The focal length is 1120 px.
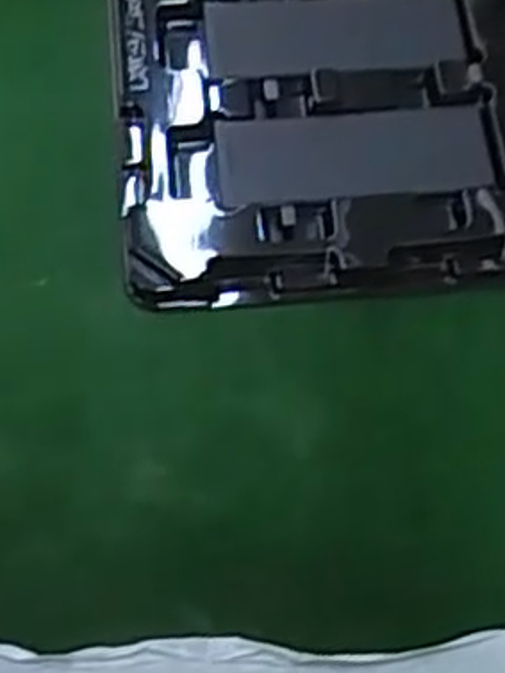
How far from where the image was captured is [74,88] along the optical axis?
416 millimetres

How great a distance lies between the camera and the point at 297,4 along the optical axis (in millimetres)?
444

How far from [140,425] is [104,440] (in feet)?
0.040

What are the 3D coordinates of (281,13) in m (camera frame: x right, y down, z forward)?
(0.011, -0.122, 0.442)

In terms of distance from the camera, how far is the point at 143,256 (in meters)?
0.383

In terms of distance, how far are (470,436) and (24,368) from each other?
14.6cm

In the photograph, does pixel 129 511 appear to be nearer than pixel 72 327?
Yes

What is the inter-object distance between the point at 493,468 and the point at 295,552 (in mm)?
68

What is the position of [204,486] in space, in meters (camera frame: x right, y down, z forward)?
(-0.015, 0.046, 0.345)

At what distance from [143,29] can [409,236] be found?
0.131 m

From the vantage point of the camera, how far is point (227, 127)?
411mm

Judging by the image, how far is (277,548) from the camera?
1.113 feet

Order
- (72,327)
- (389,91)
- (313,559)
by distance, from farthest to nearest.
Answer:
1. (389,91)
2. (72,327)
3. (313,559)

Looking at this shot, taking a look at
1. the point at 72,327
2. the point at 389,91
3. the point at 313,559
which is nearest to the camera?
the point at 313,559

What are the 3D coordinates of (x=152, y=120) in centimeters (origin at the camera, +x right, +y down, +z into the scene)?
(-3.6, -7.6, 41.0)

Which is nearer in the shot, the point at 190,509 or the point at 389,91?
the point at 190,509

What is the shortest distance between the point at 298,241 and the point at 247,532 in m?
0.101

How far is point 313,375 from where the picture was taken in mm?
367

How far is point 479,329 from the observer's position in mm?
378

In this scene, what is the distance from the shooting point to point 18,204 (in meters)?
0.397

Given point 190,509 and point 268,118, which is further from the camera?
point 268,118

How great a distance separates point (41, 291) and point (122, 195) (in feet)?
0.150

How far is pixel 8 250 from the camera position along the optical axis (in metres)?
0.389
